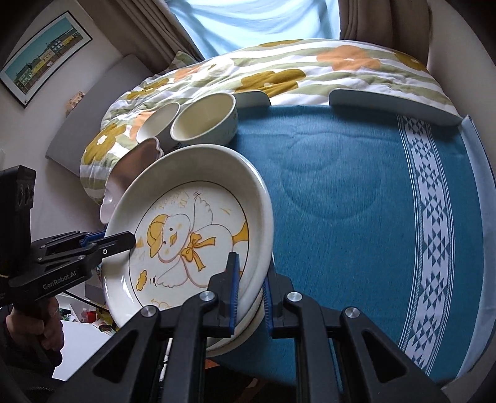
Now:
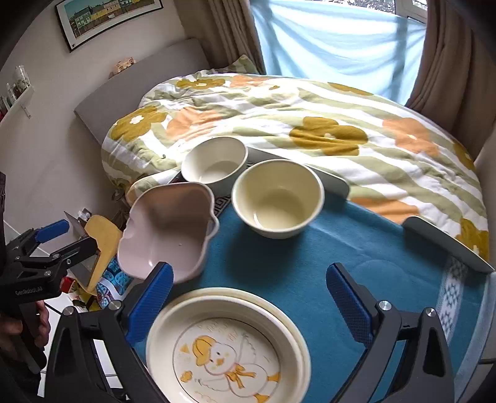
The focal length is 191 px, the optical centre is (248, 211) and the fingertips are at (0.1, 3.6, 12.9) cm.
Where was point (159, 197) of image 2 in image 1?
[125, 165]
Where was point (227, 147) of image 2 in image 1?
[167, 113]
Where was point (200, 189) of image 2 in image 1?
[150, 142]
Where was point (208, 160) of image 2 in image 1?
[157, 130]
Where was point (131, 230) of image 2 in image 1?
[109, 197]
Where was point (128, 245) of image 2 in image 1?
[109, 208]
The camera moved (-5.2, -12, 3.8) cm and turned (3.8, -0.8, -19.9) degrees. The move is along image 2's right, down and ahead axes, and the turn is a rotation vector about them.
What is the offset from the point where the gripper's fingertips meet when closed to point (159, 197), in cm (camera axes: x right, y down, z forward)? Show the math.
Same point in image 1: (125, 165)
Lens distortion: too large to triangulate
Depth: about 28.2 cm
Right of the camera: about -14.2 cm
Down from the camera: about -2.3 cm
Offset = (right, down, depth) - fingertips = (-14.2, -2.3, 28.2) - (0.1, 3.6, 12.9) = (-14.3, -5.9, 15.3) cm
If I closed now, would that point be between the fingertips? no
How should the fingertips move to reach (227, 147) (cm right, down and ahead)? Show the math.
Same point in image 1: (167, 113)
Lens distortion: too large to triangulate
Depth: about 32.4 cm
Right of the camera: about -3.7 cm
Down from the camera: about -11.4 cm
Offset = (right, down, depth) - fingertips = (-3.7, -11.4, 32.4) - (0.1, 3.6, 12.9) = (-3.8, -15.0, 19.5) cm
If I closed now, would that point be between the fingertips? no
